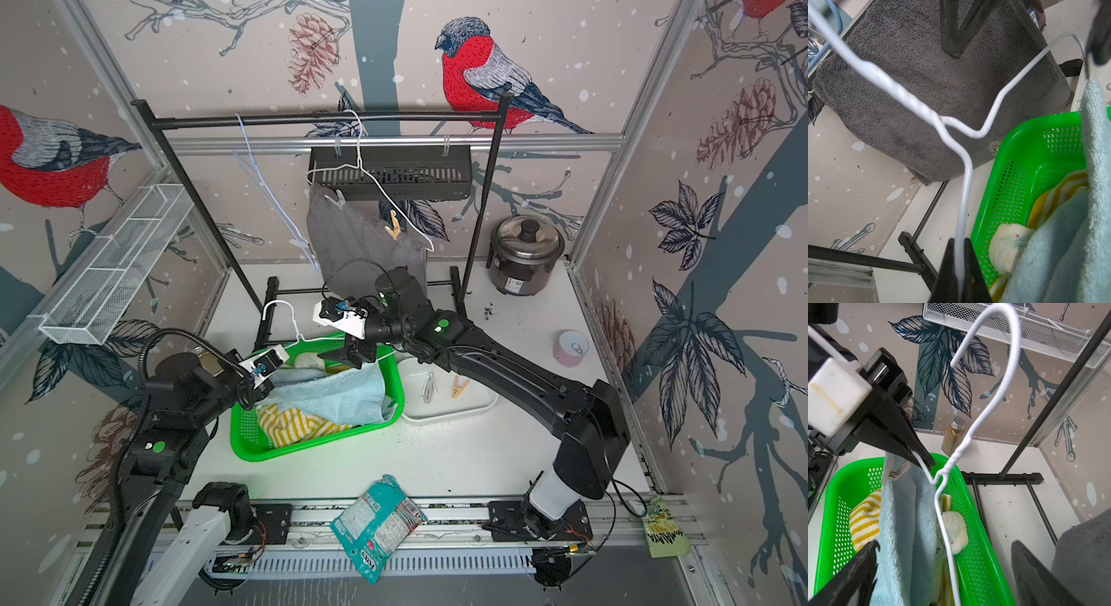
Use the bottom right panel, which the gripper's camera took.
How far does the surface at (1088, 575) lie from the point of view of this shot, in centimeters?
Around 31.4 centimeters
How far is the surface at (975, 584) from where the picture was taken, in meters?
Around 0.320 meters
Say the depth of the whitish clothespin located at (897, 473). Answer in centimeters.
Around 22.6 centimeters
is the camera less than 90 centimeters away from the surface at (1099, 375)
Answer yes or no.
Yes
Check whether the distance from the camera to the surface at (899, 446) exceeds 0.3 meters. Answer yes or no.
No
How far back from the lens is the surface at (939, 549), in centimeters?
Around 30.9 centimeters
